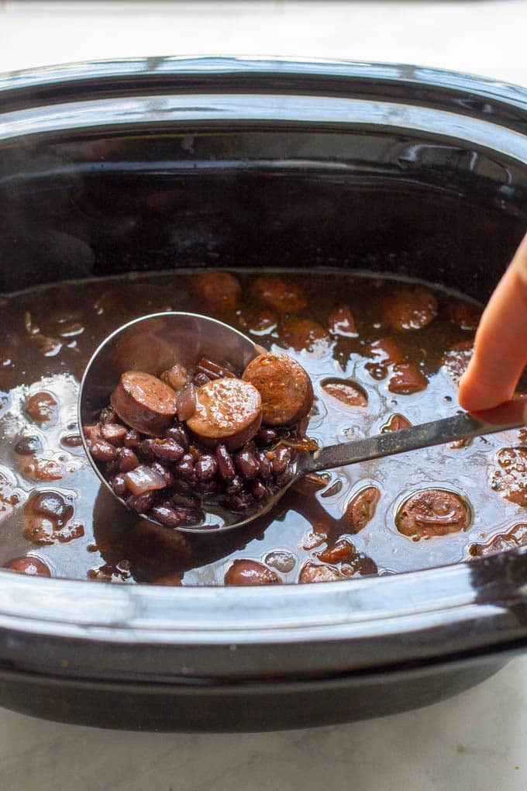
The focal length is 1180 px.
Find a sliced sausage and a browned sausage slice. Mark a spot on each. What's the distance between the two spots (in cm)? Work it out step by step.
Sliced sausage: pixel (226, 412), depth ≈ 44.4 cm
Browned sausage slice: pixel (432, 514), depth ≈ 46.0 cm
Offset across the image ≈ 9.0 cm
Depth offset = 46.0 - 44.4 = 1.6 cm
Straight-line distance = √(offset across the image² + depth offset²) = √(9.0² + 1.6²) = 9.1 cm
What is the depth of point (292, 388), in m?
0.465
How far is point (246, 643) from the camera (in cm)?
34.6
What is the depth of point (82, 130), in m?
0.487
